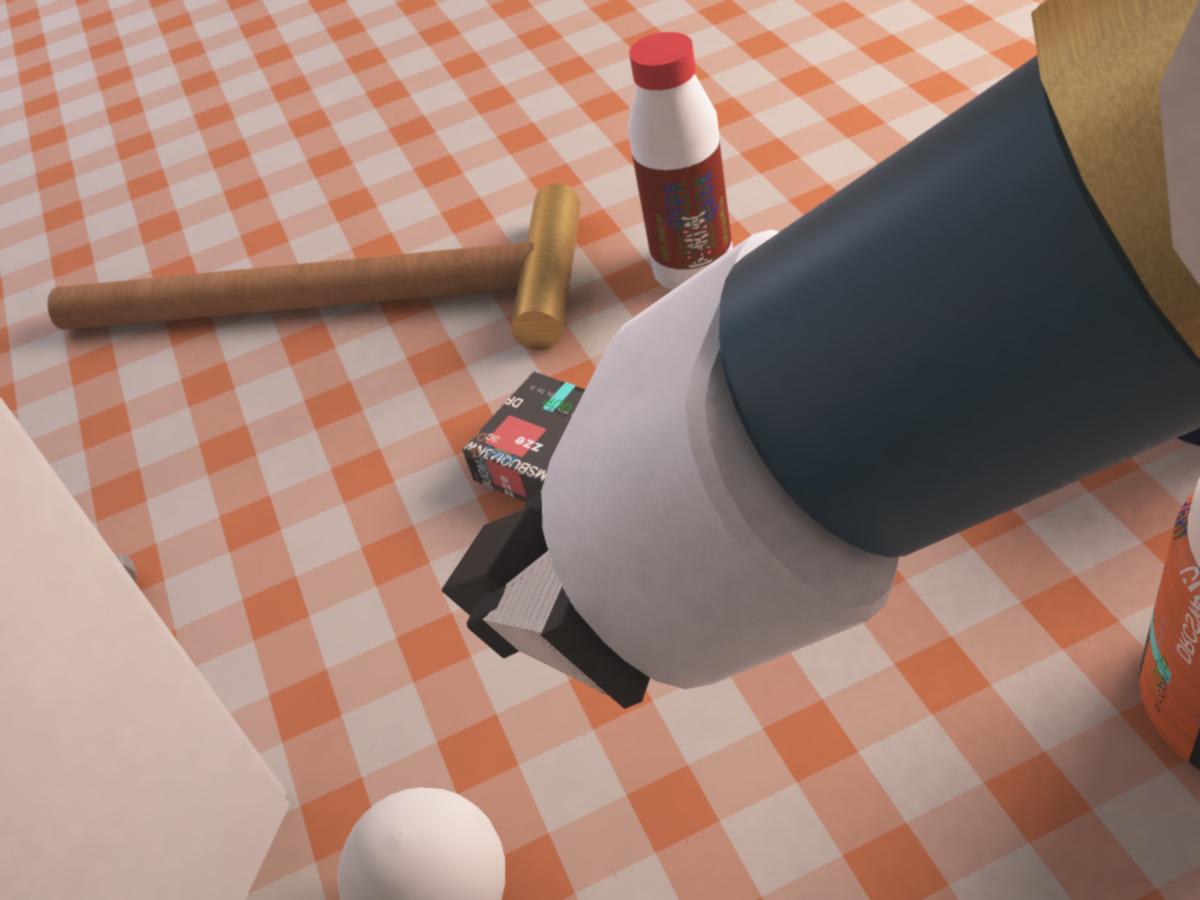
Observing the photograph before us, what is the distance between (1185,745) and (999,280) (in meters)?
0.307

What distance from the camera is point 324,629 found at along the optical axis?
54.3cm

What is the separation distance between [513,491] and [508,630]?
30.9 cm

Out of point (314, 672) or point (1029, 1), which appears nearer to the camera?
point (314, 672)

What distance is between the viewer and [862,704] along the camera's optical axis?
0.472 metres

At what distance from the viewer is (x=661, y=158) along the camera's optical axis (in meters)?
0.599

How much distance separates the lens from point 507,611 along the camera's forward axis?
265 millimetres

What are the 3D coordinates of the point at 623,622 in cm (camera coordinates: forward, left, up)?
(22.7, -0.4, -3.2)

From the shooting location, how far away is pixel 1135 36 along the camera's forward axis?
6.48 inches

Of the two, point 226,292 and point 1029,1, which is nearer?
point 226,292

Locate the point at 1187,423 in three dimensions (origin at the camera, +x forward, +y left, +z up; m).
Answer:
(0.191, -0.090, 0.004)

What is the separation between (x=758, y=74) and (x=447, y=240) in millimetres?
233

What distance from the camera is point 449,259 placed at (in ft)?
2.204

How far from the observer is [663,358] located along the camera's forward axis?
236 mm

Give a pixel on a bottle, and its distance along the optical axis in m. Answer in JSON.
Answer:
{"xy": [676, 160], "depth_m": 0.599}

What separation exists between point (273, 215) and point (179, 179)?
97 millimetres

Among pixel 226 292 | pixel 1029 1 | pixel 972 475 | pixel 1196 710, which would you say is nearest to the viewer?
pixel 972 475

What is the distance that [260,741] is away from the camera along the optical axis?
50.8 centimetres
